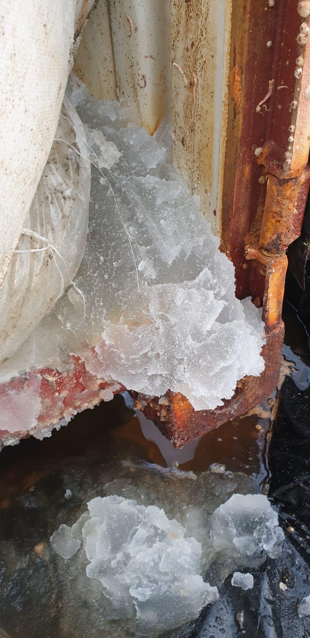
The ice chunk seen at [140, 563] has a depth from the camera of 92.8cm.
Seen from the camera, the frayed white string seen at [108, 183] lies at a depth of 88.4cm.
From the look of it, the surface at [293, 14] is 64.4cm from the camera.
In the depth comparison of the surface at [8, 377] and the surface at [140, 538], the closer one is the surface at [8, 377].
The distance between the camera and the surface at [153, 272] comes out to 84.0cm.
